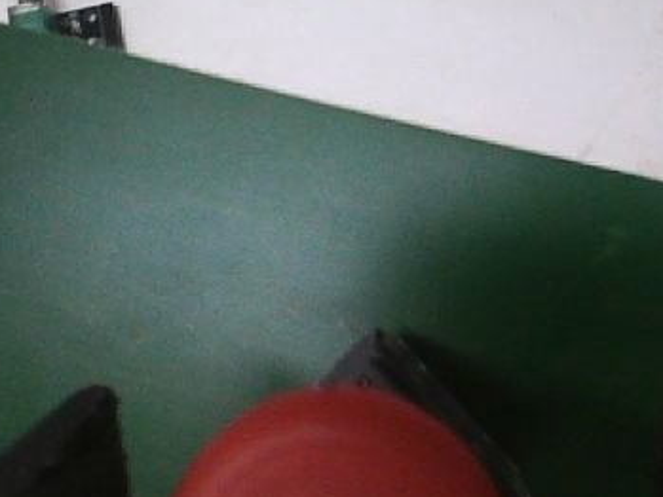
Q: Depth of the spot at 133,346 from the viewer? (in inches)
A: 7.0 in
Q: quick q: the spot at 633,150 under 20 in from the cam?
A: Yes
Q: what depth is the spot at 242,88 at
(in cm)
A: 17.7 cm
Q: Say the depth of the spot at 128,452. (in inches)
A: 7.0 in
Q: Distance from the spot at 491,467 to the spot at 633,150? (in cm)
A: 11.4 cm
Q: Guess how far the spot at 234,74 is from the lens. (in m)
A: 0.248 m
